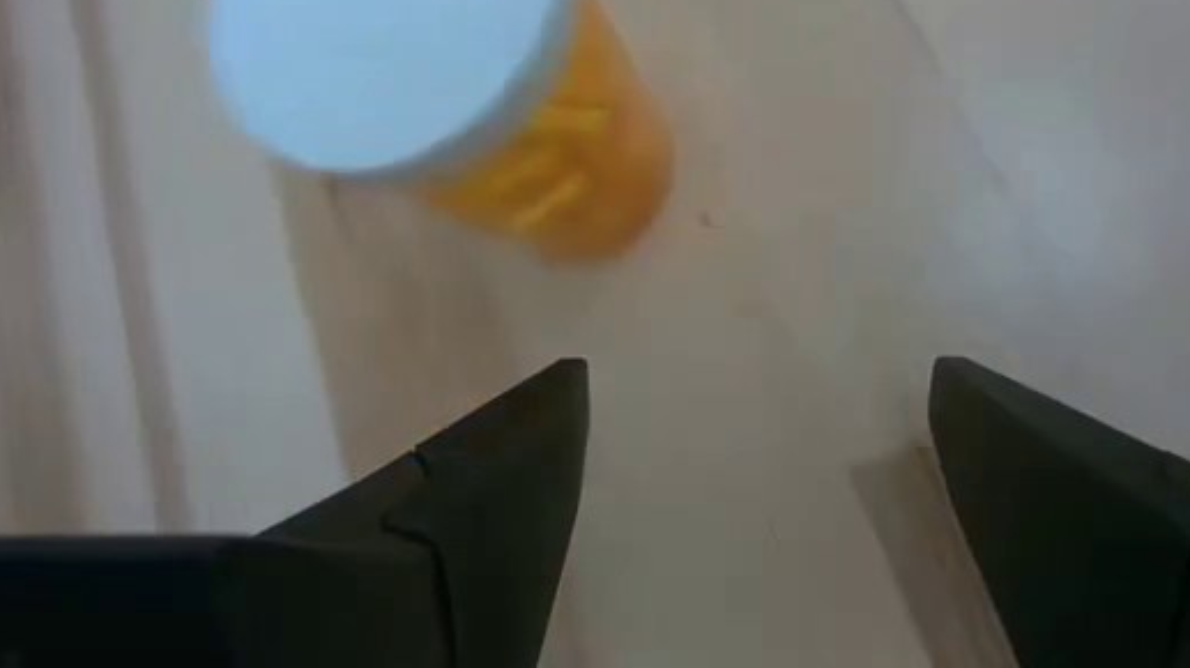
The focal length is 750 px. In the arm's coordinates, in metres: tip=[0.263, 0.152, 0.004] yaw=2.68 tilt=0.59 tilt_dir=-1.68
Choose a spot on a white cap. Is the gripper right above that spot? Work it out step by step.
White cap: at (394, 12)
Where the gripper would land: (780, 386)
Gap right in the picture ≈ -0.033 m
Gap up in the picture ≈ 0.039 m
Picture right, in the arm's axes = (cos(yaw), sin(yaw)) = (cos(2.68), sin(2.68)) = (-0.895, 0.445)
Picture up, in the arm's axes = (-sin(yaw), cos(yaw)) = (-0.445, -0.895)
Move = gap right × picture right + gap up × picture up = -0.033 × (-0.895, 0.445) + 0.039 × (-0.445, -0.895) = (0.012, -0.050) m
New position = tip + move = (0.263, 0.152) + (0.012, -0.050) = (0.275, 0.102) m
Length of the move = √(0.012² + (-0.050)²) = 0.051 m
Lined up (within 0.02 m)? 0.051 ≥ 0.02, so no
